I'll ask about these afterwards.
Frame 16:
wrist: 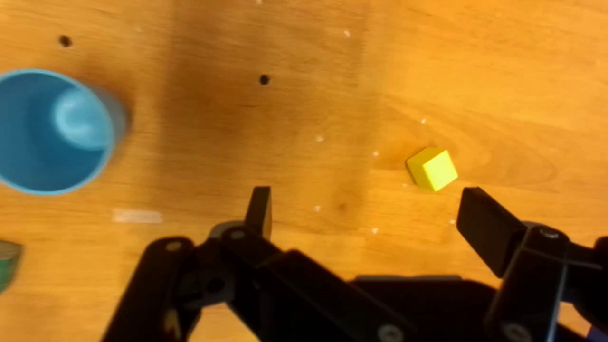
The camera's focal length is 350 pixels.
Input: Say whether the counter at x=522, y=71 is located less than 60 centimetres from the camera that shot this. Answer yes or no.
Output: Yes
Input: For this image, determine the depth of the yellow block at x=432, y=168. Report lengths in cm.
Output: 33.6 centimetres
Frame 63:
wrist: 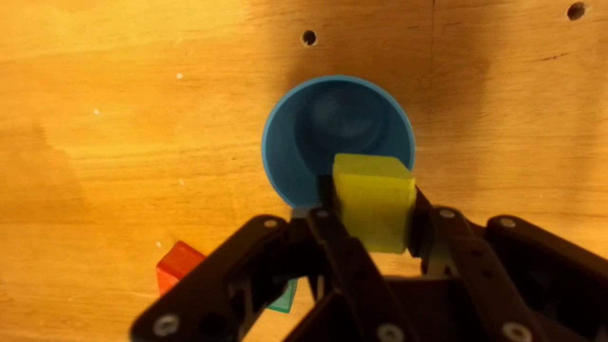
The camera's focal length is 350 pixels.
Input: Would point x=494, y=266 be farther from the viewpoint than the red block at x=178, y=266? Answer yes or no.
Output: No
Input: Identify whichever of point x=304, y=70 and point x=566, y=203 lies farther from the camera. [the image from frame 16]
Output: Point x=566, y=203
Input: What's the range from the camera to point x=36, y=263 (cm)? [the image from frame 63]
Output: 36.2 centimetres
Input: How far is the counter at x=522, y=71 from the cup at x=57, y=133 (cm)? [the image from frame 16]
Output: 42.9 centimetres
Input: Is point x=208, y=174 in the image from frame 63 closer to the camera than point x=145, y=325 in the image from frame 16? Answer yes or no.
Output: No
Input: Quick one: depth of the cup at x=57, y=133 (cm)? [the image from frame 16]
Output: 27.0 centimetres
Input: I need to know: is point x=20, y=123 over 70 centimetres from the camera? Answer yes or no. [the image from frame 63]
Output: No
